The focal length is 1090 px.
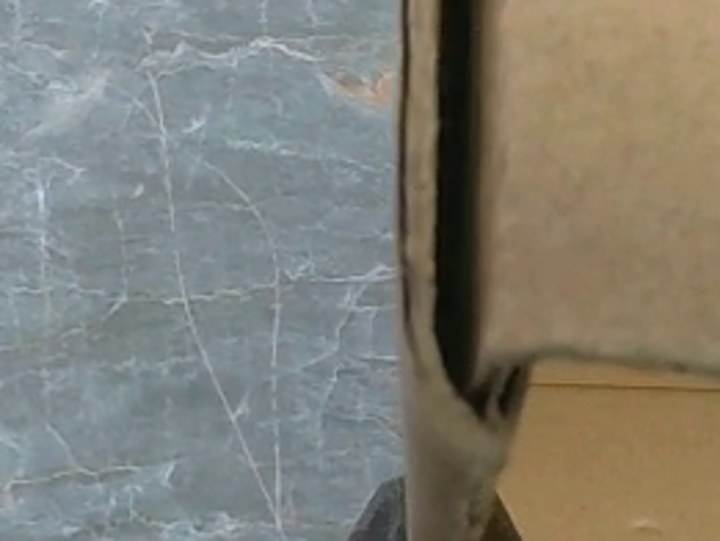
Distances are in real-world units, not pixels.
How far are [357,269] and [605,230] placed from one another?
197mm

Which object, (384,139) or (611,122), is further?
(384,139)

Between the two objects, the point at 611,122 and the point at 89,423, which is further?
the point at 89,423

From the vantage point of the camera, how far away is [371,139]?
290mm

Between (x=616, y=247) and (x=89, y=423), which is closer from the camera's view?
(x=616, y=247)

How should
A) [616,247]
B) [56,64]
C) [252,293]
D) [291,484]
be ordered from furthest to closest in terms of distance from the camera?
[56,64] → [252,293] → [291,484] → [616,247]

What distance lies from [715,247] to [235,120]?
0.741 ft

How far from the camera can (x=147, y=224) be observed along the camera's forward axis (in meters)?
0.279

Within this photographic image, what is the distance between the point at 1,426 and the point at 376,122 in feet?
0.397

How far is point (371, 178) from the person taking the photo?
28.5 cm

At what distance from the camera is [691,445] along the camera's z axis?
0.740 feet

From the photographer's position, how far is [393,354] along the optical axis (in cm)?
26.4

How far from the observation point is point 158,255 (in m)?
0.275

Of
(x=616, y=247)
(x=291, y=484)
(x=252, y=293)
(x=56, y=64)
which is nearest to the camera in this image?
(x=616, y=247)

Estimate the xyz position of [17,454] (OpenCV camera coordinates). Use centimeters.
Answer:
(-7.8, 4.2, 25.2)

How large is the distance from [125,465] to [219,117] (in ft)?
0.314

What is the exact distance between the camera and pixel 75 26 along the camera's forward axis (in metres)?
0.305

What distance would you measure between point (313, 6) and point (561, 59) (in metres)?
0.238

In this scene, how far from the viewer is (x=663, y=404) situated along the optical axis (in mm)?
227

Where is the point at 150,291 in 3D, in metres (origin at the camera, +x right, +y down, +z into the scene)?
(-0.051, 0.006, 0.271)

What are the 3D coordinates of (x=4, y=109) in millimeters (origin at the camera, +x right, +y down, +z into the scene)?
(-91, -41, 293)

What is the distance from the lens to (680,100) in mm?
79

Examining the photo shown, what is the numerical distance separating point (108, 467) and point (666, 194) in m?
0.197
